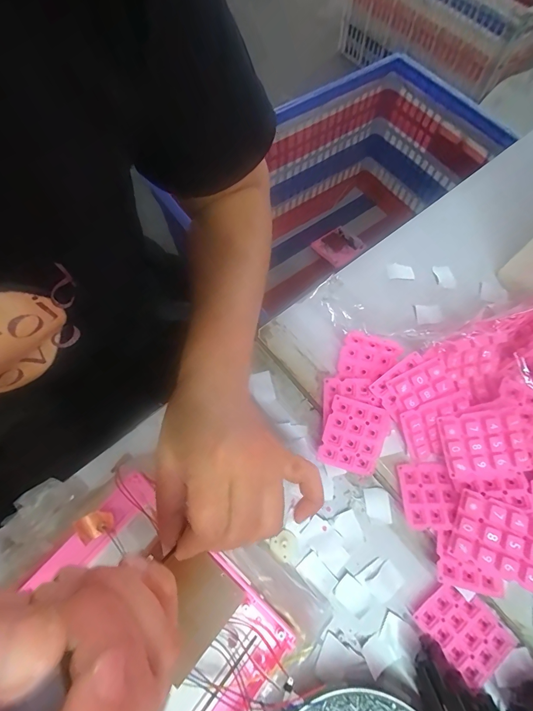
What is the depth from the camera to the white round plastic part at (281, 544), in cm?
28.4
